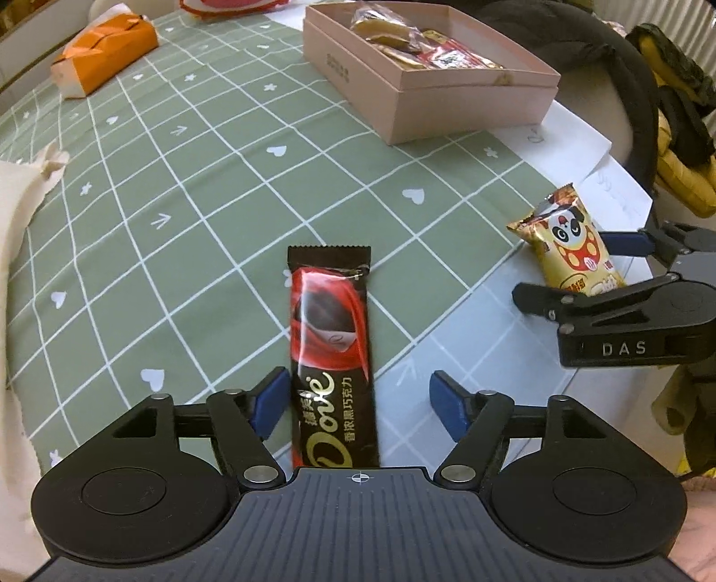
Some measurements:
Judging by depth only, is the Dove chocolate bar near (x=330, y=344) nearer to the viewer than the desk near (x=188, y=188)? yep
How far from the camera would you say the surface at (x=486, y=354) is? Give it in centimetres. 17.8 centimetres
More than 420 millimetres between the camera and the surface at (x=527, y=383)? nope
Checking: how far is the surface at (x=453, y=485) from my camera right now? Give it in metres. 0.058 metres
